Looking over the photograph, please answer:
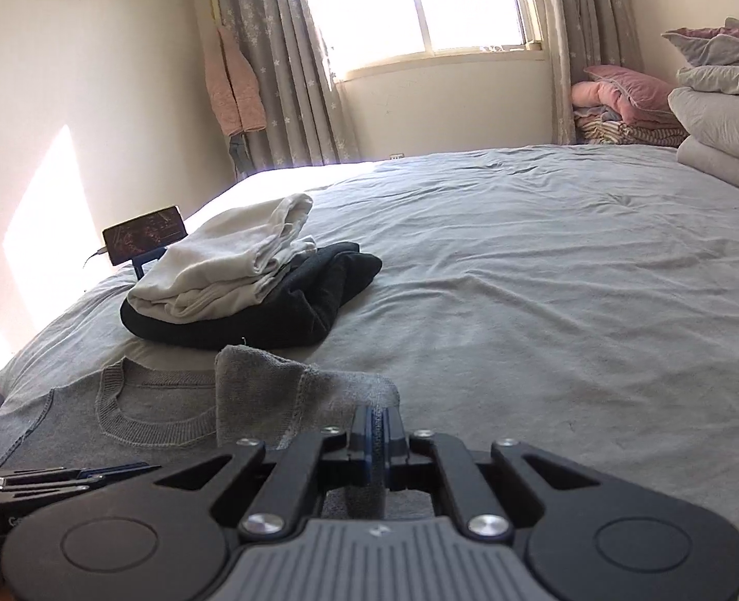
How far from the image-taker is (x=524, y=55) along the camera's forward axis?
5.942ft

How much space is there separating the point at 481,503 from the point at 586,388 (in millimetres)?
199

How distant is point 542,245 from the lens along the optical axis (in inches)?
16.89

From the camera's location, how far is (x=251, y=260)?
314 millimetres

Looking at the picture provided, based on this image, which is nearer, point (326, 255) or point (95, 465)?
point (95, 465)

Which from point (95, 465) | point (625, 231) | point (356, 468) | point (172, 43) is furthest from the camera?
point (172, 43)

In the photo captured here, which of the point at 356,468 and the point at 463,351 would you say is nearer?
the point at 356,468

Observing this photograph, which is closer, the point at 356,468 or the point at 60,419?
the point at 356,468

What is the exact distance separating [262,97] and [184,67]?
1.824ft

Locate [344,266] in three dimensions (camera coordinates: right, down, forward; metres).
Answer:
(-0.025, -0.035, 0.388)

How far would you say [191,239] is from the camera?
414 millimetres

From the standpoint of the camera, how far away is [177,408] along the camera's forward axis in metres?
0.274

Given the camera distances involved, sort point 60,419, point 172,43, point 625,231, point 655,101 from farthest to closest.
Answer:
point 172,43 → point 655,101 → point 625,231 → point 60,419

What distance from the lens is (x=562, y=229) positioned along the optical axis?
0.464 m

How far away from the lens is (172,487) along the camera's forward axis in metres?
0.065

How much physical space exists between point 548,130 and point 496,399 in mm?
2289

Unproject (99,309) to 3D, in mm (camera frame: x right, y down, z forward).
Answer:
(-453, 9, 526)

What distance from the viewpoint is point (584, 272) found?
350 millimetres

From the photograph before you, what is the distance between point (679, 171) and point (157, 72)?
2.342 metres

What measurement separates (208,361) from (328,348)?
0.393ft

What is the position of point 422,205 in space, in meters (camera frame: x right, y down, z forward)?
(0.095, -0.171, 0.671)

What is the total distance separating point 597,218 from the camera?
19.02 inches

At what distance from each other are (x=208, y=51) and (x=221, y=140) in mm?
637
